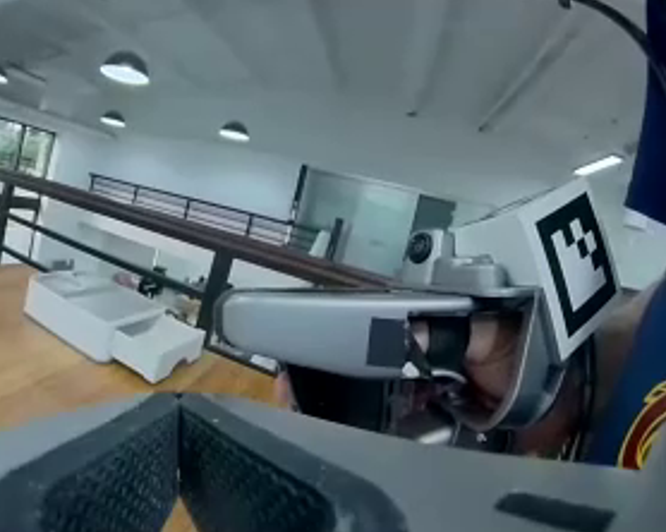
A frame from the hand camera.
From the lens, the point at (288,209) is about six hundred sixty-two centimetres away.
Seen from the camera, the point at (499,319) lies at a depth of eighteen centimetres.
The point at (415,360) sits sixteen centimetres from the camera.
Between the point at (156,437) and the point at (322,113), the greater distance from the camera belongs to the point at (322,113).
